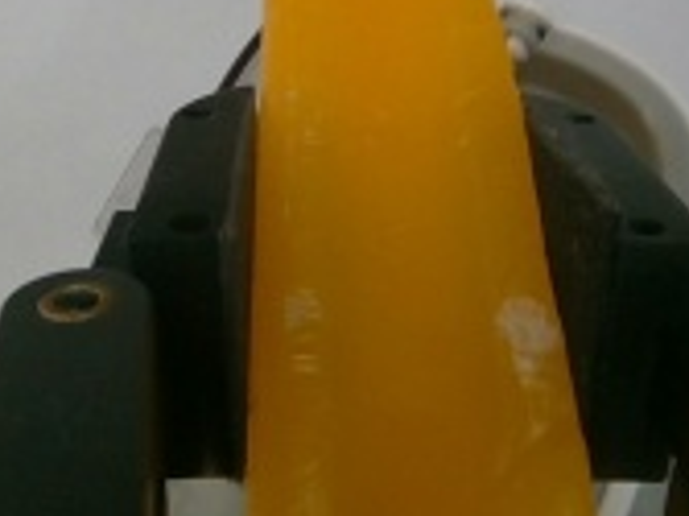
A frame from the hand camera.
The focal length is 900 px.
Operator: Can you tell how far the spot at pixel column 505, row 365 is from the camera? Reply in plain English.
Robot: The camera is separated from the spot at pixel column 505, row 365 by 87 mm.
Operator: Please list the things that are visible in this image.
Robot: Visible are an orange-yellow slab-like object, dark gripper jaws, a curved pale item, a thin dark cord-like line and a pale background.
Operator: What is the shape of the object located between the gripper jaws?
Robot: It is long and straight-sided, resembling a rectangular bar or slab.
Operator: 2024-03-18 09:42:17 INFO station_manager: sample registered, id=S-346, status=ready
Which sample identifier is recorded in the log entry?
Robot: The recorded sample identifier is S-346.
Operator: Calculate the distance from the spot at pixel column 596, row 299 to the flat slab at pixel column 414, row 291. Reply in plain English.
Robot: The direct distance between the spot at pixel column 596, row 299 and the flat slab at pixel column 414, row 291 works out to 18 mm.
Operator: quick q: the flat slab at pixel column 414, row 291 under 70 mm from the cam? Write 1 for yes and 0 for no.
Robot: 0
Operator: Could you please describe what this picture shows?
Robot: The picture shows a close view of a long, orange-yellow object positioned between two dark gripper jaws, with a pale surface and a curved, light-coloured item behind it.
